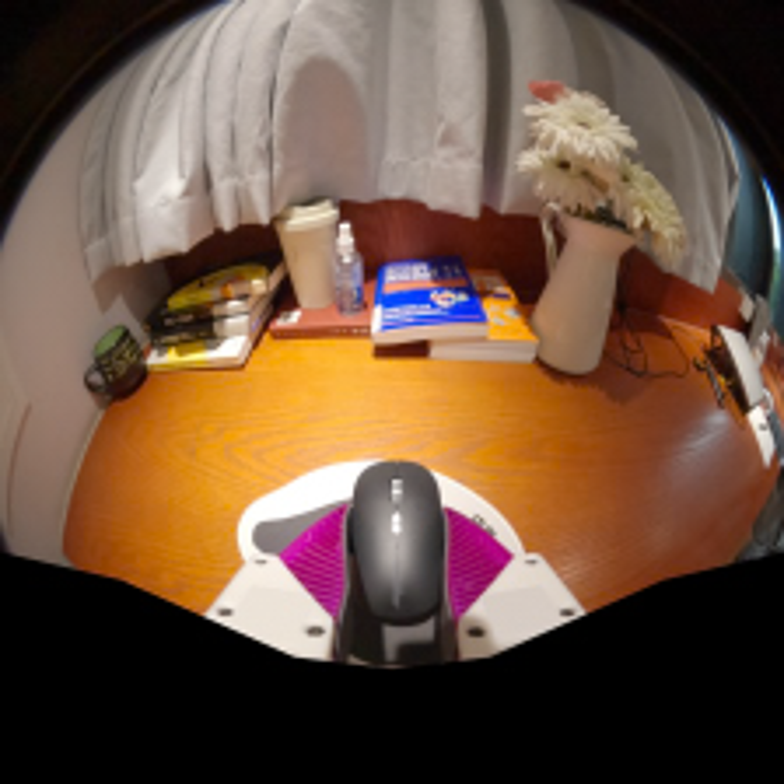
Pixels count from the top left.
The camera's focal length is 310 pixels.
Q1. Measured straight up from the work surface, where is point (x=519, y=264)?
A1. 55 millimeters

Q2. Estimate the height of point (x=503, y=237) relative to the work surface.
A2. 107 millimeters

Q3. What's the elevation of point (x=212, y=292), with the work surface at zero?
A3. 89 millimeters

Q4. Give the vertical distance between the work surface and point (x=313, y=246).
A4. 131 millimeters

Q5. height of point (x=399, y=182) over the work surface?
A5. 201 millimeters

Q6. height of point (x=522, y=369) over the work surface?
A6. 0 millimeters

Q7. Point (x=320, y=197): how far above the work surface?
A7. 192 millimeters

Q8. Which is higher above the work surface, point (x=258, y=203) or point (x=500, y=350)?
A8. point (x=258, y=203)

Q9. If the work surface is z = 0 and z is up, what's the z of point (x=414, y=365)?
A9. 0 millimeters

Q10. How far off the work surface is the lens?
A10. 269 millimeters

